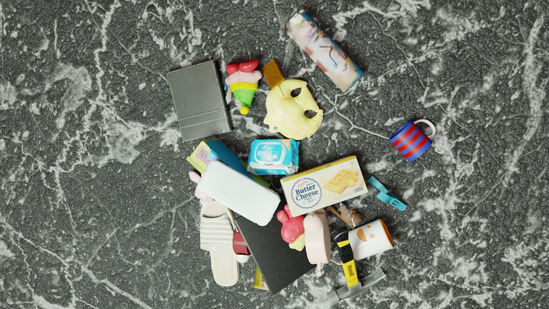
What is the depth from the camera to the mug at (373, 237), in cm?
105.5
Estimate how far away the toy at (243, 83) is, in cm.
107.1
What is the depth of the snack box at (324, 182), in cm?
103.8
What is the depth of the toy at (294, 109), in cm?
106.2
